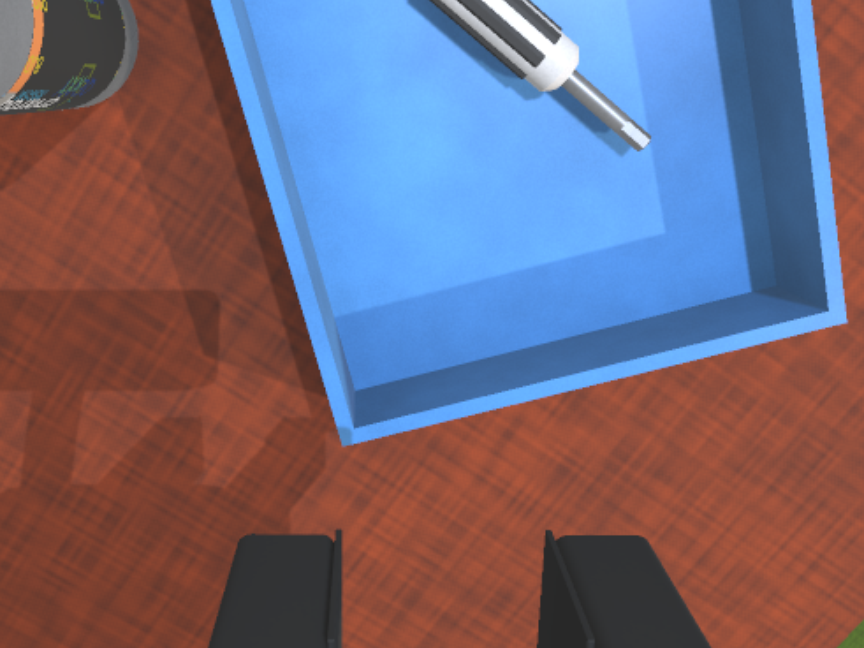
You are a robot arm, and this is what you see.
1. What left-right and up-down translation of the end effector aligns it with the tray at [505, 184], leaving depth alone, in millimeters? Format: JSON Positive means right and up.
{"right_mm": 36, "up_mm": 32}
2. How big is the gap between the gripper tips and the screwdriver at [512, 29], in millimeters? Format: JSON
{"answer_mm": 181}
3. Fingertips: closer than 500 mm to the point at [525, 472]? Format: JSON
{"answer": true}
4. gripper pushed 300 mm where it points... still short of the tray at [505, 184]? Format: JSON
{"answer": false}
